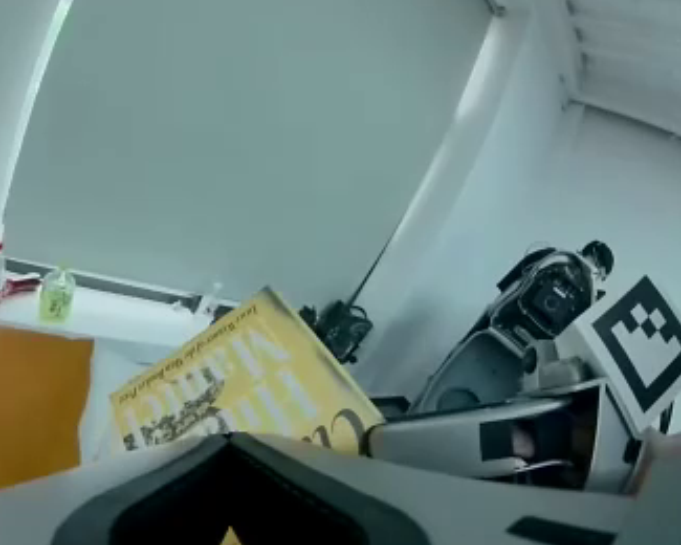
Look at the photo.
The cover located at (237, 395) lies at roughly 20 centimetres from the camera.
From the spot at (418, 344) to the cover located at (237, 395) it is 210 centimetres.
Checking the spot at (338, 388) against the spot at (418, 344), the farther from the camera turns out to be the spot at (418, 344).
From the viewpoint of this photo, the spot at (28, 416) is 33 centimetres away.
